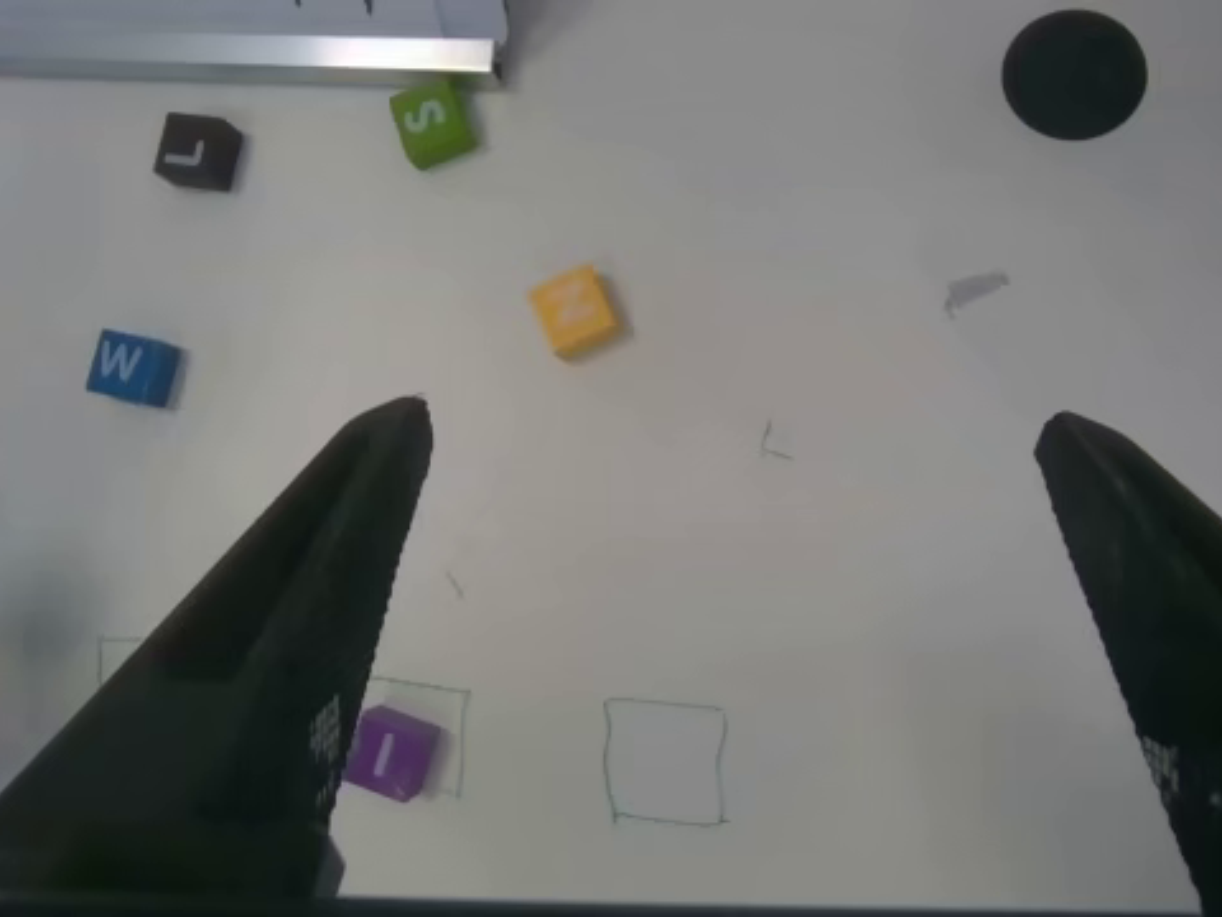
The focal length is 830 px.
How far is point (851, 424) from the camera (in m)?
0.345
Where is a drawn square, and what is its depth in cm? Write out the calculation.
Position in the image: (665, 737)
Edge pixels: (662, 821), (666, 704)
Span in pixels = √((666 − 662)² + (821 − 704)²) = 117 px
Physical span ≈ 4.7 cm
Distance from the camera = focal length × physical span / span in pixels = 830 × 4.7 / 117 = 33.3 cm
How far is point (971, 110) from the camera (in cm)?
35.3
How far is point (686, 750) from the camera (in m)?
0.337
